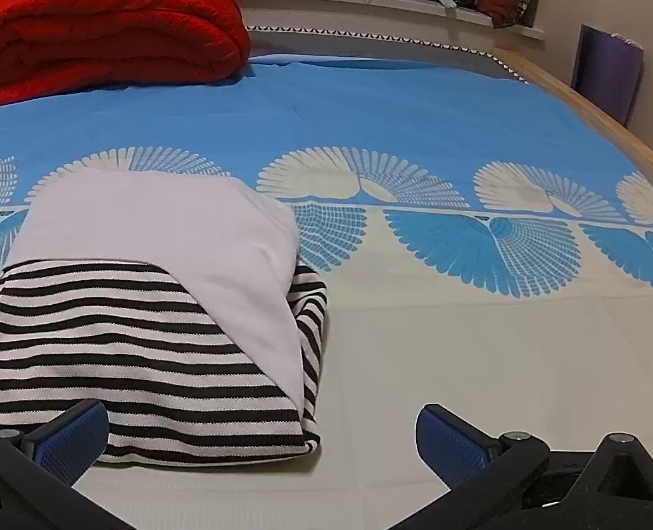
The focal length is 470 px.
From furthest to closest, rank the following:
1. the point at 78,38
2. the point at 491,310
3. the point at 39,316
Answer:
the point at 78,38
the point at 491,310
the point at 39,316

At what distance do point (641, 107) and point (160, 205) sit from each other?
133.4cm

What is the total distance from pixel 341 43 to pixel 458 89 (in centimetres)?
36.0

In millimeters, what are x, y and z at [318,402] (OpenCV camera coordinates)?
(-5, 101, 340)

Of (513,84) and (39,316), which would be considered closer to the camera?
(39,316)

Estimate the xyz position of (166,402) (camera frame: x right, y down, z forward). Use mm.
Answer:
(-99, 86, 276)

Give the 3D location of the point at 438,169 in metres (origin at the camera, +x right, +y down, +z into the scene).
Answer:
(0.163, -0.138, 0.661)

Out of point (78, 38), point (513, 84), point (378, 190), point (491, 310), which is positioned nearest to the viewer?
point (491, 310)

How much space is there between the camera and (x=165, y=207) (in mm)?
375

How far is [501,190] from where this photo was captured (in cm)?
63.8

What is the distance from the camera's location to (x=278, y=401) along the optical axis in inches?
11.31

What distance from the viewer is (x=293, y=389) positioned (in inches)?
11.52

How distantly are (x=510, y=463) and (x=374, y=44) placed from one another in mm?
1303

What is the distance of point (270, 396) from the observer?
0.29 m

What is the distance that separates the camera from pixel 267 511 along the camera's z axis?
267mm

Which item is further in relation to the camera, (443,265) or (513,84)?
(513,84)

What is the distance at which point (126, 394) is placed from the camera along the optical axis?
272mm

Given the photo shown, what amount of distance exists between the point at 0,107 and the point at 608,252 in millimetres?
1098

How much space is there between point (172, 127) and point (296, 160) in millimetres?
221

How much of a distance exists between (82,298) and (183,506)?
16.0cm

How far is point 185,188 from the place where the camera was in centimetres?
39.7

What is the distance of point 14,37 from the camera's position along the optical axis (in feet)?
2.27
